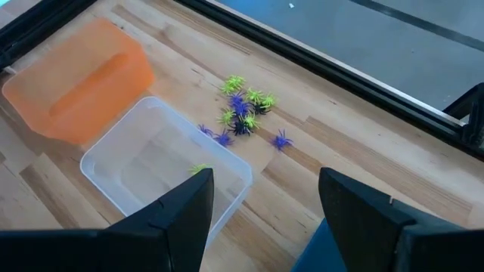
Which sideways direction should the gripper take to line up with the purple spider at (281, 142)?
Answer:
Right.
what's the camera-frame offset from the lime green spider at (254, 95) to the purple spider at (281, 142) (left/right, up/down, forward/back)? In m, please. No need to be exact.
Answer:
0.04 m to the right; 0.07 m down; 0.03 m back.
